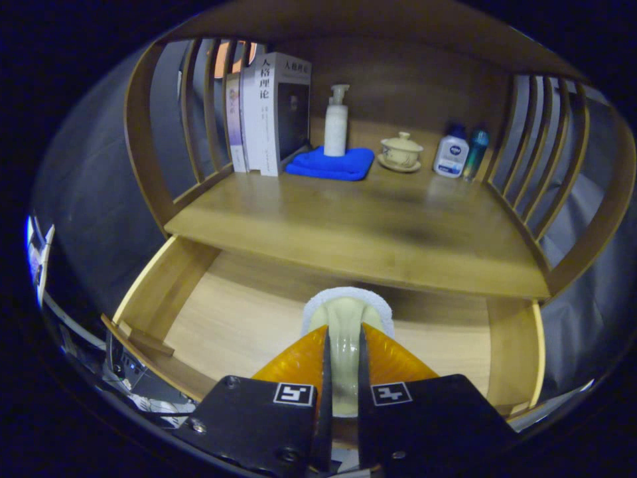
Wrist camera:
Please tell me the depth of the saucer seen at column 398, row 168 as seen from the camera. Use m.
I'd estimate 0.356 m.
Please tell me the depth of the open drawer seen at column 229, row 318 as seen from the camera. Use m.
I'd estimate 0.264 m.
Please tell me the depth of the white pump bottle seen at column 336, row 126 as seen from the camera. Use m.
I'd estimate 0.356 m.
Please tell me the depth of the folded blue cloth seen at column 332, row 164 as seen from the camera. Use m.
I'd estimate 0.339 m.
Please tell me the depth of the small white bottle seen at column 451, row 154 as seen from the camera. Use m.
I'd estimate 0.328 m.
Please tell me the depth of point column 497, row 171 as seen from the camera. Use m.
I'd estimate 0.302 m.
